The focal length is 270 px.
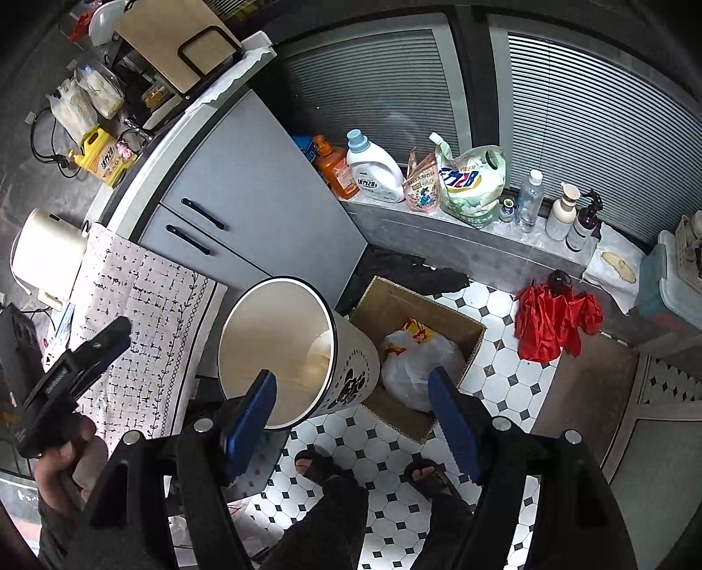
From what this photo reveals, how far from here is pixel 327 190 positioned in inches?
31.08

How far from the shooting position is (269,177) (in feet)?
1.958

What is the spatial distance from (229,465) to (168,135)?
0.610 meters

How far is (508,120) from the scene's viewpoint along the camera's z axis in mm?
404

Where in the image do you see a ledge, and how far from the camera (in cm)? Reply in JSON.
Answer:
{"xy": [439, 228], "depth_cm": 76.2}

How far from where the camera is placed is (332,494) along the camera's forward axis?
0.693m

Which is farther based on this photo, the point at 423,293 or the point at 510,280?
the point at 423,293

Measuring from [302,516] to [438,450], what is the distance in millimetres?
693

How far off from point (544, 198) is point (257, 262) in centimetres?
76.9

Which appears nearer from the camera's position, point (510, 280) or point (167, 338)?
point (167, 338)

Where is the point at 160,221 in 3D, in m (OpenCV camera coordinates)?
(-0.369, -0.153, 0.413)

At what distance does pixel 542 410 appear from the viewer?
0.727 m

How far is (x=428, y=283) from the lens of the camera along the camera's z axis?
3.282ft

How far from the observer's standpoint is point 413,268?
103.3 cm

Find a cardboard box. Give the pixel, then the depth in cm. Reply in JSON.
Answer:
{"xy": [373, 303], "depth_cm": 68.1}

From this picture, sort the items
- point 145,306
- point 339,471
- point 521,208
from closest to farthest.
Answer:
point 145,306 < point 521,208 < point 339,471

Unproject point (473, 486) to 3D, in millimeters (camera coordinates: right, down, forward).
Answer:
(441, 671, 727)

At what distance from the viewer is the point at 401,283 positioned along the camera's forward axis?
1.031 m

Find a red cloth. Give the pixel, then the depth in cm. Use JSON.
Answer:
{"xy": [553, 320], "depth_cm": 65.7}

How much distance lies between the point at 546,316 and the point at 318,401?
0.706 metres

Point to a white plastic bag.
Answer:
(421, 360)
